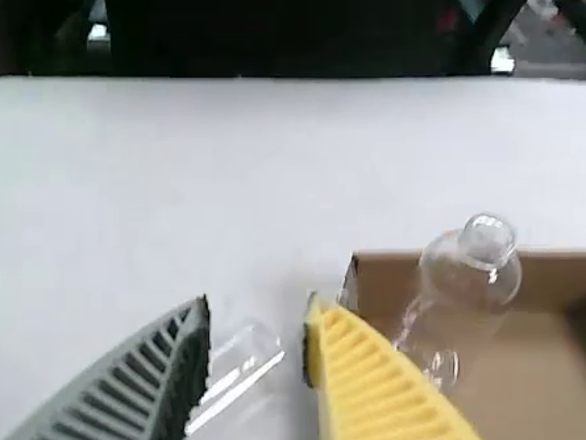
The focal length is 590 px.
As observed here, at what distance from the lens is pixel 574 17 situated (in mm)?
1937

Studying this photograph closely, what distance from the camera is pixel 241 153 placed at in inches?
16.76

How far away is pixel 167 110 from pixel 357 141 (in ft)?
0.482

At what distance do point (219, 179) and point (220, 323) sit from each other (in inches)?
4.44

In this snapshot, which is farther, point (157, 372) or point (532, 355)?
point (532, 355)

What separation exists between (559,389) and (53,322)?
0.270m

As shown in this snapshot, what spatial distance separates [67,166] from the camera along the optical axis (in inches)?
15.67

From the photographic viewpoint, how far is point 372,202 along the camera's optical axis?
0.406 m

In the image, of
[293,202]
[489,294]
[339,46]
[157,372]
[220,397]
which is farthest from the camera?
[339,46]

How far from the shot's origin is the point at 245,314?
338mm

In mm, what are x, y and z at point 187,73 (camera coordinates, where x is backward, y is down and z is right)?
(-652, -165, -118)

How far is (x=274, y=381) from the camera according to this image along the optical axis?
12.38 inches

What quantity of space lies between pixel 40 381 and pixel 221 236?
0.132m

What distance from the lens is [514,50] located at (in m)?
1.791

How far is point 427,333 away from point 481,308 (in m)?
0.034

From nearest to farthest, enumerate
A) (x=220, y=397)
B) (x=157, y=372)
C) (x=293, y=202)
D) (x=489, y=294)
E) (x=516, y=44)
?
1. (x=157, y=372)
2. (x=489, y=294)
3. (x=220, y=397)
4. (x=293, y=202)
5. (x=516, y=44)

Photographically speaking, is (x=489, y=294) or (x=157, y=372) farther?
(x=489, y=294)

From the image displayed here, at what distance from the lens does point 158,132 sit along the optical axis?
43.1cm

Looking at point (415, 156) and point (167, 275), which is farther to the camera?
point (415, 156)

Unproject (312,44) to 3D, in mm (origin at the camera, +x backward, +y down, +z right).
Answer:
(-640, -191, 22)

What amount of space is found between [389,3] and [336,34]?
0.063 meters

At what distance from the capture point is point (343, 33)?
63.2 centimetres

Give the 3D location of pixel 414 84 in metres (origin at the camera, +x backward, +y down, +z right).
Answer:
(-0.499, -0.113, 0.101)
